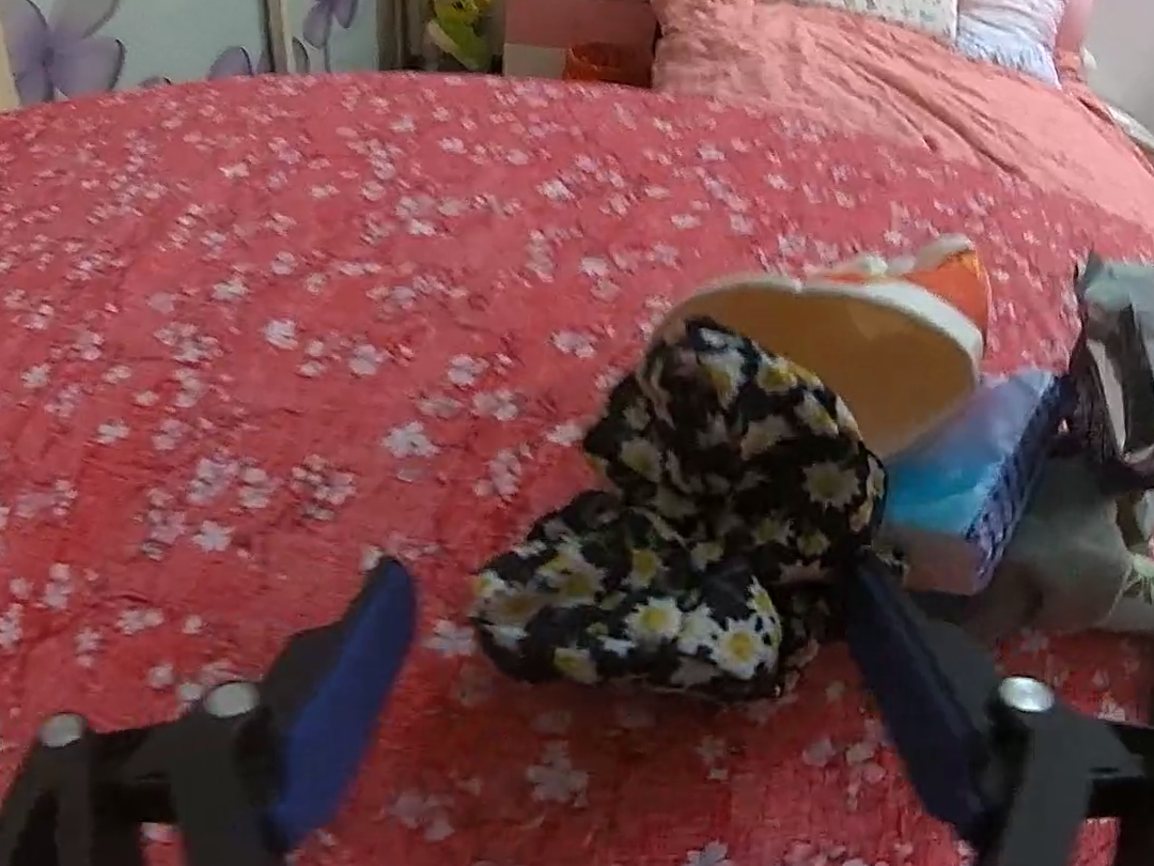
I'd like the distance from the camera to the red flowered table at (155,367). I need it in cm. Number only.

16.2

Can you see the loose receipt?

No

